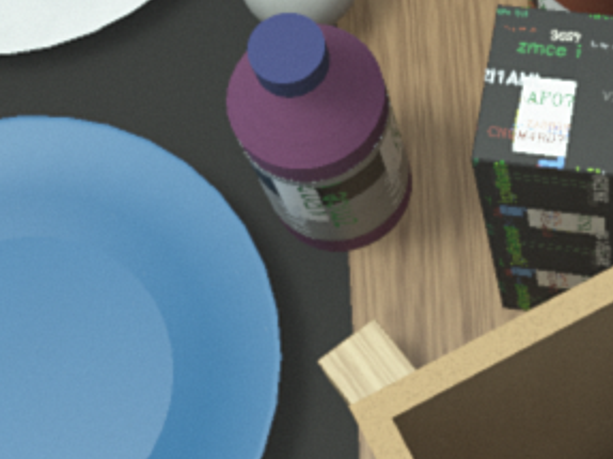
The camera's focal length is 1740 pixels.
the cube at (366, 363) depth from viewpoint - 73.2 cm
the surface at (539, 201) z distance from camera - 63.1 cm
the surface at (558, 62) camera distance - 61.3 cm
